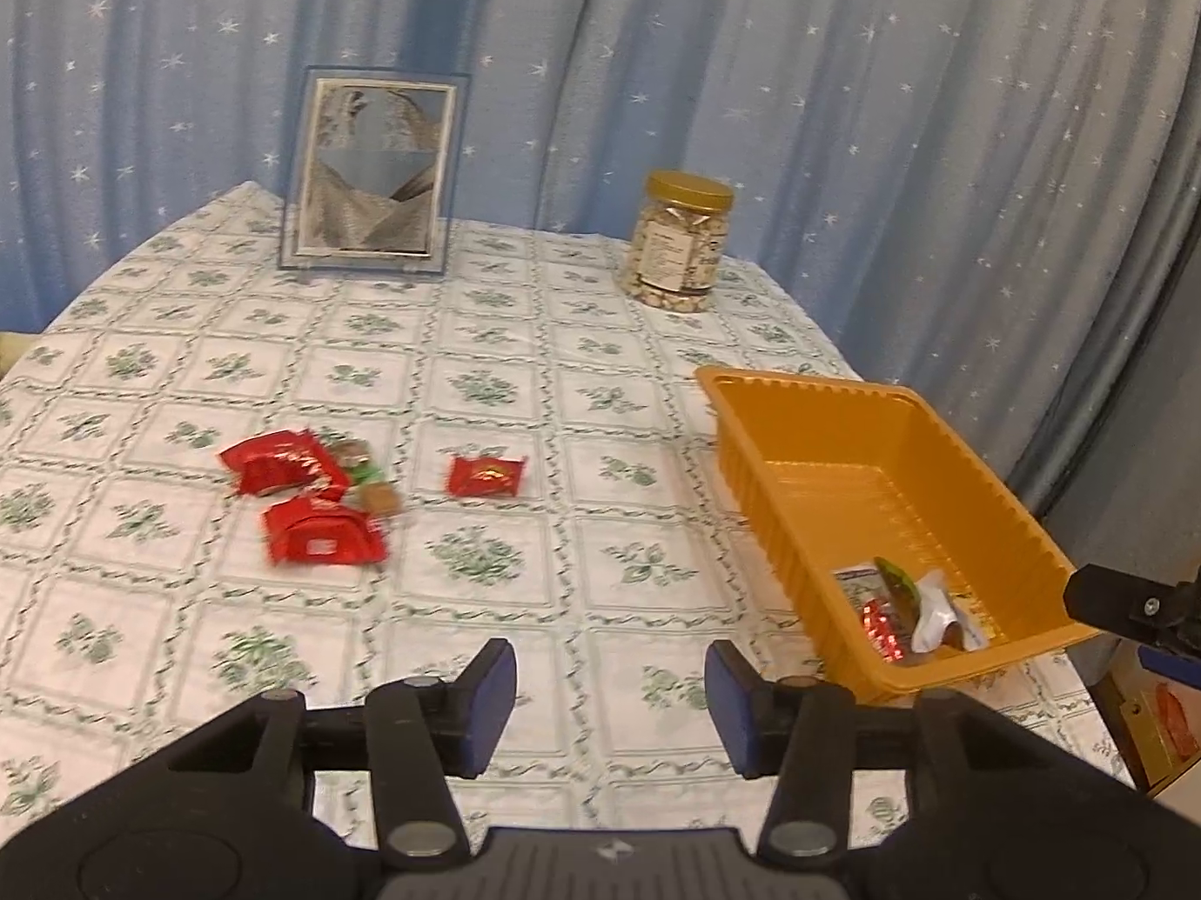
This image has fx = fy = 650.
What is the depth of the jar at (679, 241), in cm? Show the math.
Physical span ≈ 9.4 cm
Edges: (634, 230), (720, 252)
Span in pixels = √((720 − 634)² + (252 − 230)²) = 89 px
Distance = focal length × physical span ÷ span in pixels = 650 × 9.4 ÷ 89 = 68.7 cm
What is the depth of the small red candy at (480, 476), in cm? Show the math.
Physical span ≈ 4.5 cm
Edges: (448, 476), (520, 476)
Span in pixels = 520 − 448 = 72 px
Distance = focal length × physical span ÷ span in pixels = 650 × 4.5 ÷ 72 = 40.6 cm
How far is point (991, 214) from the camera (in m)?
0.95
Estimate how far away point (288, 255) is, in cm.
56.0
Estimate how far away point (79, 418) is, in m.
0.36
